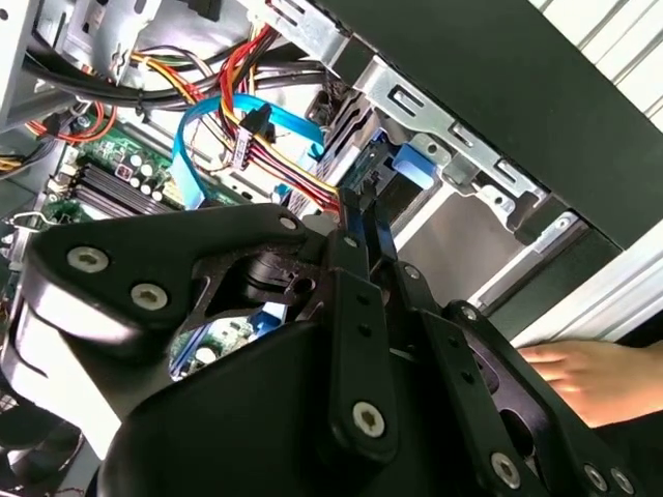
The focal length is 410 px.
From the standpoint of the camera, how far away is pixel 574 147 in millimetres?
137

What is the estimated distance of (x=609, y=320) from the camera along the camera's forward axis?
0.398 m

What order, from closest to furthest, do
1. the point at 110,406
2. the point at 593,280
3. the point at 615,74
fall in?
the point at 110,406
the point at 615,74
the point at 593,280

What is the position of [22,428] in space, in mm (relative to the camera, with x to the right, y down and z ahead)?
(-238, 140, 313)

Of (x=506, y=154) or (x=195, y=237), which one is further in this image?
(x=506, y=154)

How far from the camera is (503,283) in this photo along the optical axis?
17.1cm

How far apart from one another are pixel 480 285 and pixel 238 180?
208 mm

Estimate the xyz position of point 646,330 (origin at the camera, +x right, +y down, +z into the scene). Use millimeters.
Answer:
(319, 85, 409)

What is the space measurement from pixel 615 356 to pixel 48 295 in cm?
48.0

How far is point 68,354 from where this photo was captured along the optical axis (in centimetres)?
6.6

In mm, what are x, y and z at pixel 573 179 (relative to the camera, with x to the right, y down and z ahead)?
(85, -23, 142)

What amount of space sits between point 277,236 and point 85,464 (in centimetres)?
34.2

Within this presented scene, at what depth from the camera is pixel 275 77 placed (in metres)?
0.218

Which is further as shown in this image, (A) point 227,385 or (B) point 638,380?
(B) point 638,380

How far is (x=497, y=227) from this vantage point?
0.214 metres

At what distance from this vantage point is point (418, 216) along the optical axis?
172 mm

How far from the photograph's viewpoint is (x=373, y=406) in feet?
0.220

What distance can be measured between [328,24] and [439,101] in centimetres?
4.2

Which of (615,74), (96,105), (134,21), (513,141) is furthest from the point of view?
(615,74)

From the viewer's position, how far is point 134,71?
0.284 meters

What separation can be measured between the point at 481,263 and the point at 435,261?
2.02 inches

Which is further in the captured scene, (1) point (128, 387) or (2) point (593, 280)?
(2) point (593, 280)

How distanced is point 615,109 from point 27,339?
0.168m
